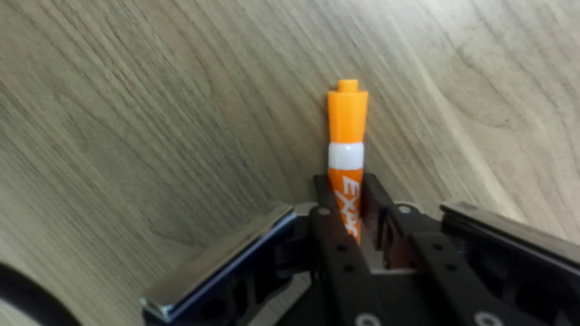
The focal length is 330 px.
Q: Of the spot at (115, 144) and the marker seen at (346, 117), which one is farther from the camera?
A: spot at (115, 144)
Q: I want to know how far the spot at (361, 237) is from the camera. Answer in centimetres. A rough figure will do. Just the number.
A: 10
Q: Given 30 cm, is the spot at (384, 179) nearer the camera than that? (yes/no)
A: yes
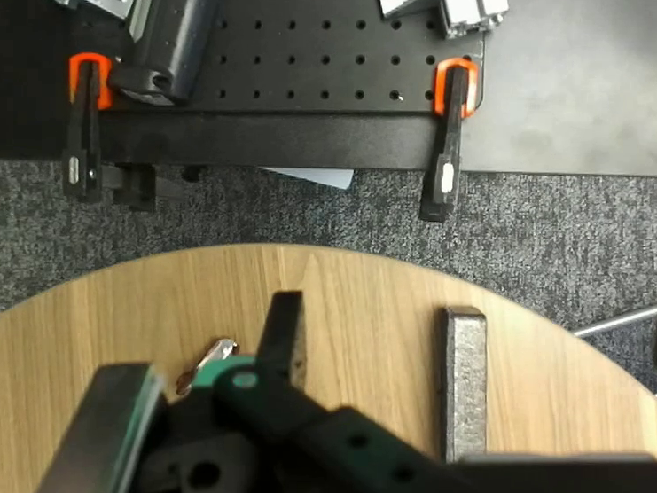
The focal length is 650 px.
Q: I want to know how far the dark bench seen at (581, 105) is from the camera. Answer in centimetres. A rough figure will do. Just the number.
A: 47
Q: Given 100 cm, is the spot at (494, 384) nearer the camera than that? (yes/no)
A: yes
